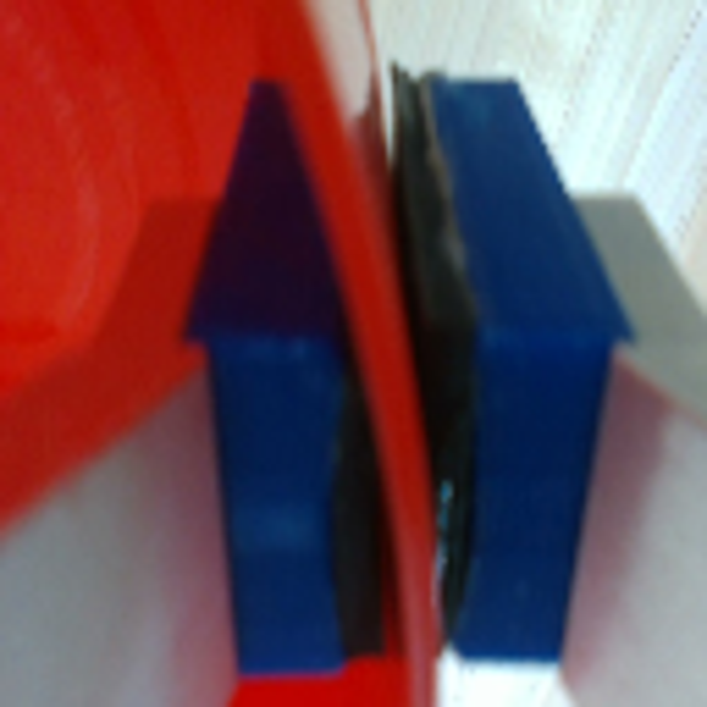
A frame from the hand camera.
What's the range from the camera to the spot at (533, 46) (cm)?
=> approximately 27.9 cm
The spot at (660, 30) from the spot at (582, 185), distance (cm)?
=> approximately 5.3 cm
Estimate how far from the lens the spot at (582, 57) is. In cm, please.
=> approximately 28.0 cm
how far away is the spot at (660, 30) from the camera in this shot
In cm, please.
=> approximately 27.4 cm
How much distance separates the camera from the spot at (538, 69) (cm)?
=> approximately 28.2 cm
